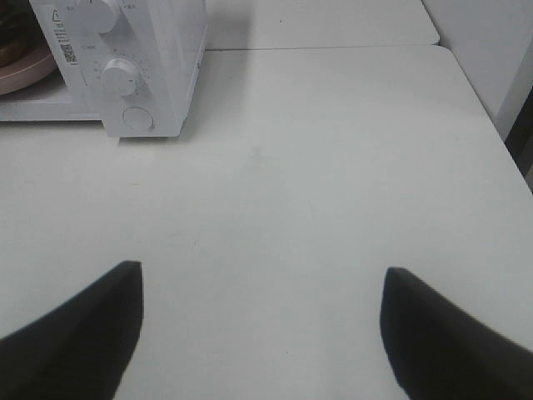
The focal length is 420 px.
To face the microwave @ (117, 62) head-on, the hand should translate 6.0 in left and 1.4 in up.
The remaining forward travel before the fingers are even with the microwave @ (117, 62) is 14.4 in.
